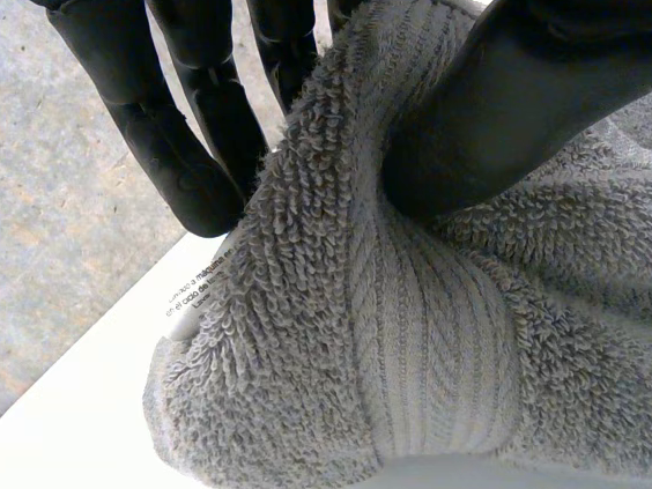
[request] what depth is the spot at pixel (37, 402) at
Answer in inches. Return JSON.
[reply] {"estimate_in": 23.6}
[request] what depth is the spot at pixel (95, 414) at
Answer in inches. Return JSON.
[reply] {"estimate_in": 18.9}
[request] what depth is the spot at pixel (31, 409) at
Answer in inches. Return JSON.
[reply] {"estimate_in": 23.4}
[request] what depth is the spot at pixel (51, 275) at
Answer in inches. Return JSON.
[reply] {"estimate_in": 25.3}
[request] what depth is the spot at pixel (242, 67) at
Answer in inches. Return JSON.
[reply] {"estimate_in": 27.7}
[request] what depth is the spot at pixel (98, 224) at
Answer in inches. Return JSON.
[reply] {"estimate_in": 25.8}
